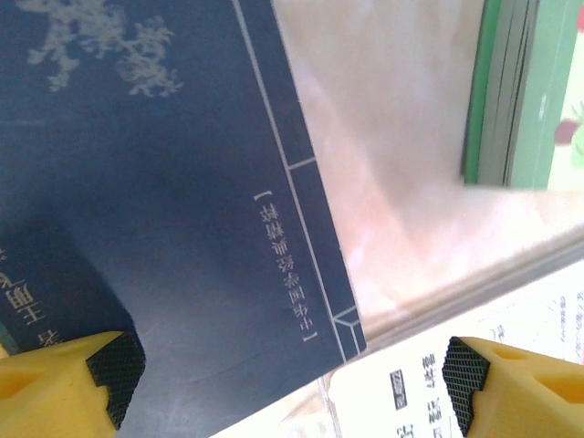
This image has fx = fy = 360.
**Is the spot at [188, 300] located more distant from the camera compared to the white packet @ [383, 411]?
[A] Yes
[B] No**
B

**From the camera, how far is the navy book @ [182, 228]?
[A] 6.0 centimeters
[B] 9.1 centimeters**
B

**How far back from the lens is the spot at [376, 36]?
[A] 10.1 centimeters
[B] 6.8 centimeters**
A

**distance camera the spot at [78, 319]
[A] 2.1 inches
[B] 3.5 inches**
B

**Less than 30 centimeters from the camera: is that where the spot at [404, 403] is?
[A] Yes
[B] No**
A

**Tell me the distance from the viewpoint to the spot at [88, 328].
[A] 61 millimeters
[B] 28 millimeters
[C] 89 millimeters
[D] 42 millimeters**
C

